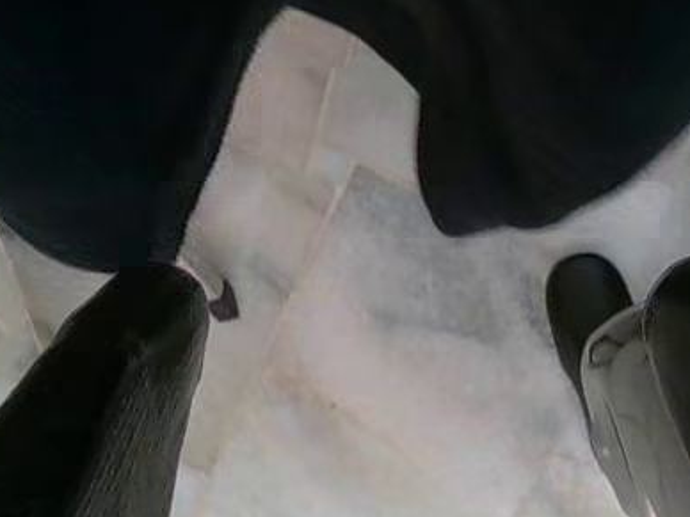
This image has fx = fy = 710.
Which of the spot at pixel <509, 509> or the spot at pixel <648, 322> is the shorter distance from the camera?

The spot at pixel <648, 322>

Estimate depth: the spot at pixel <367, 190>. Report lengths in centimeters.

~61.9 cm

Can you tell how far the spot at pixel <381, 377> is from the camera? Report lengths in centimeters.

~62.8 cm

Estimate depth: the spot at pixel <571, 466>. Report lengths in centimeters.

~59.5 cm

From the camera, how far is the spot at pixel <527, 375>? Report lengths in centimeters.

~60.0 cm

Please tell me the depth of the spot at pixel <562, 357> as seen from the camera. Report lengths in centimeters.

~58.8 cm

Estimate the real-world distance between the spot at pixel <381, 377> and the spot at pixel <509, 509>. Report lengths in centimeters.

~15.8 cm

